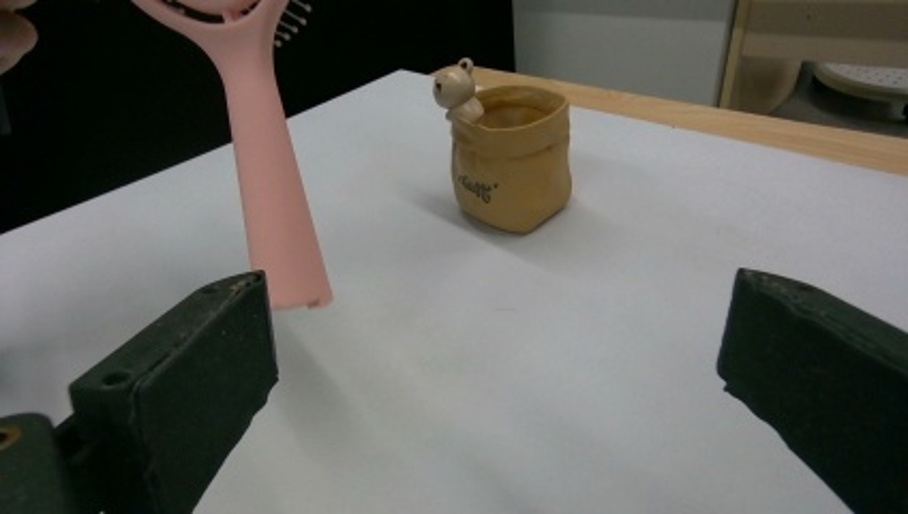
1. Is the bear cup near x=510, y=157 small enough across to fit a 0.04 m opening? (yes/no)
no
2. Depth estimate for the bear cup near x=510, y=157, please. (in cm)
28.0 cm
